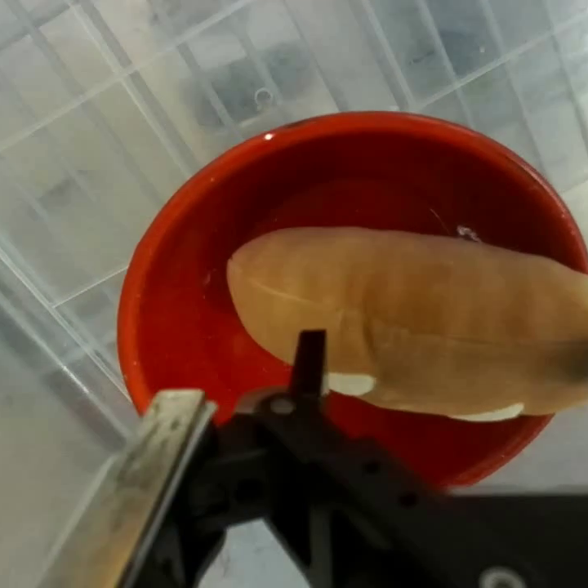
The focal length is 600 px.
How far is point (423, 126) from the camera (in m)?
0.165
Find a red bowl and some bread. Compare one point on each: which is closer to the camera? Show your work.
Red bowl: at (378, 170), depth ≈ 20.8 cm
Bread: at (461, 321), depth ≈ 16.3 cm
Compare the depths: 16.3 < 20.8
Answer: bread
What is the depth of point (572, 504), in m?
0.094
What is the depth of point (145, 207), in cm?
23.6
